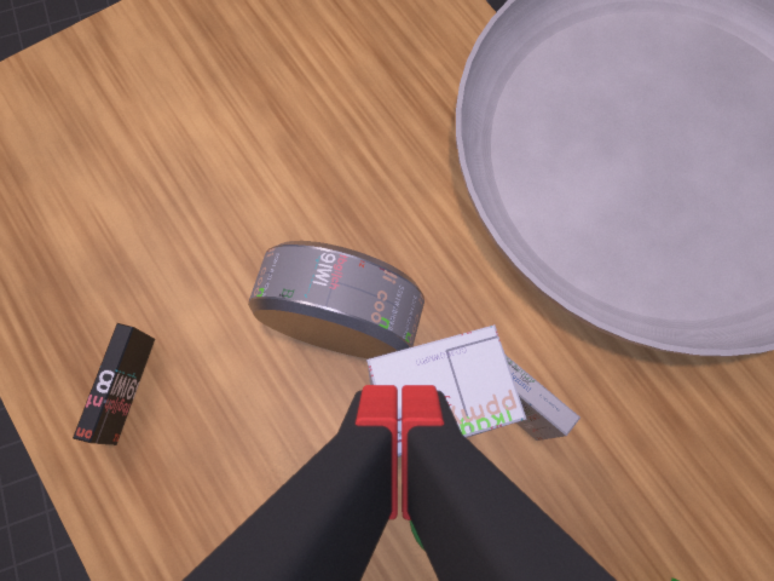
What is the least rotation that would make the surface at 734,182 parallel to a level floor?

~0°

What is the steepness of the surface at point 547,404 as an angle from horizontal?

~0°

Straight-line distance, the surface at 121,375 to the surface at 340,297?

~5 in

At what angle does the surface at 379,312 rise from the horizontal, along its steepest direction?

~34°

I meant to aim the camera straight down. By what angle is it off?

~16°

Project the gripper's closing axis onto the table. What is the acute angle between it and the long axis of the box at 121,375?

~76°

